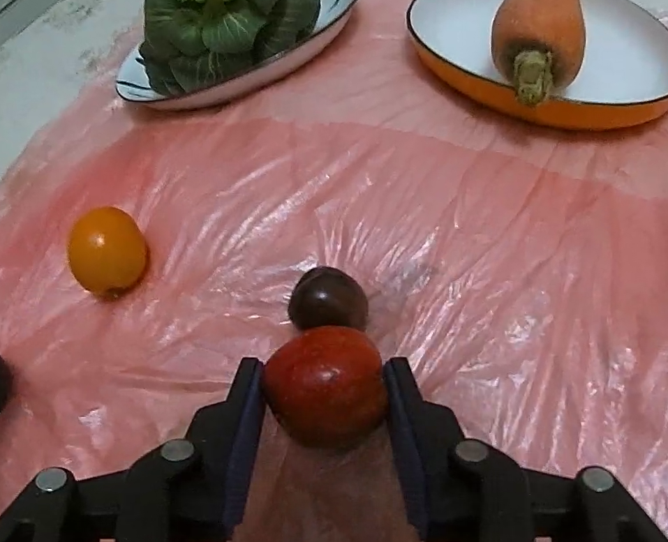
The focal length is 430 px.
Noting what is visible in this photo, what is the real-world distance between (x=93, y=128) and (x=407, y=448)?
29.6cm

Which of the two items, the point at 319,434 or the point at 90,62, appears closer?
the point at 319,434

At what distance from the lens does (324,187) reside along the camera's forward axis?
0.597 ft

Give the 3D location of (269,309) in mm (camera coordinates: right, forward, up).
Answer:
(-24, 157, -14)

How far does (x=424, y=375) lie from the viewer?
13.2 cm

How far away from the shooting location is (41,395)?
157mm

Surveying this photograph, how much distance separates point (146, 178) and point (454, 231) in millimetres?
160

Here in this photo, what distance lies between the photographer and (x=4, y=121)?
34.5 cm

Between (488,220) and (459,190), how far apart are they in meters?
0.019

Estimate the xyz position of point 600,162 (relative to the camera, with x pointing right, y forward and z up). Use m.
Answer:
(0.118, 0.159, 0.047)

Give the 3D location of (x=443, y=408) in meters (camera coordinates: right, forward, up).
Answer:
(0.026, 0.095, -0.032)

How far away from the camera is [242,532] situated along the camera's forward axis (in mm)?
116

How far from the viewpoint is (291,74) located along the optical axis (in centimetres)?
23.5

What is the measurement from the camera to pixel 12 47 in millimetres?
554

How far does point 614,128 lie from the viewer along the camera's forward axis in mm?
161

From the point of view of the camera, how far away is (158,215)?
195mm

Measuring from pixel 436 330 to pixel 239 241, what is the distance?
89mm

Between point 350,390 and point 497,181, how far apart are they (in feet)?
0.358

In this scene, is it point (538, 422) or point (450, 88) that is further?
point (450, 88)

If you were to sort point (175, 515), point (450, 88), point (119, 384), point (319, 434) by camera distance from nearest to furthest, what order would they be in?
point (175, 515), point (319, 434), point (119, 384), point (450, 88)

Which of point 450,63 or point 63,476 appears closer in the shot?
point 63,476

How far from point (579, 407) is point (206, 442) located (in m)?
0.106

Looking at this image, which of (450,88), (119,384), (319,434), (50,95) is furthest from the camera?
(50,95)
